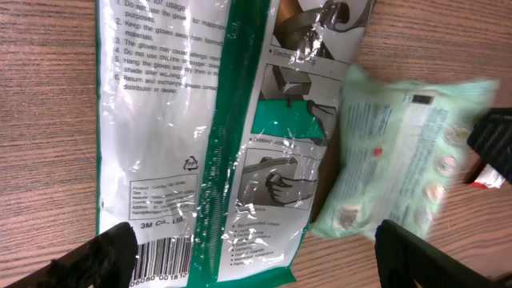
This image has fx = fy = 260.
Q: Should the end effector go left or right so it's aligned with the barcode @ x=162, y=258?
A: Left
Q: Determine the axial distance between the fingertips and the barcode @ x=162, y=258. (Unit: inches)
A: 1.2 in
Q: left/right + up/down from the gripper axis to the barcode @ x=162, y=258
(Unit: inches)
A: Left: 2.0 in and down: 1.9 in
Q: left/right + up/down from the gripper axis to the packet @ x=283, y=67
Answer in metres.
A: Right: 0.015 m and up: 0.049 m
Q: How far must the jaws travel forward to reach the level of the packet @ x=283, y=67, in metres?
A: 0.065 m
